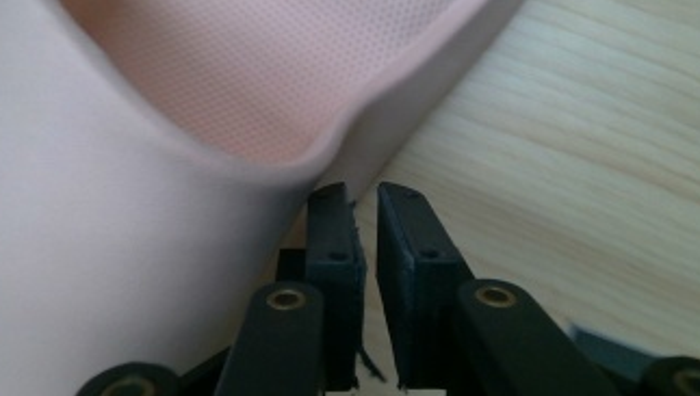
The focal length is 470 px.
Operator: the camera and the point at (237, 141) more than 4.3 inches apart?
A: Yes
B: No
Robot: A
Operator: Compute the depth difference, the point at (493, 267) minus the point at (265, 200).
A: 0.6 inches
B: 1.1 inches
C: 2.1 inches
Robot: C
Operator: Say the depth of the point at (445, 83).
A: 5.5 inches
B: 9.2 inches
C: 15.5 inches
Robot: A
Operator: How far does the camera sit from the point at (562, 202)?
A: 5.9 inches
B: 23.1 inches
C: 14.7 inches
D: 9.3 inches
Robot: A
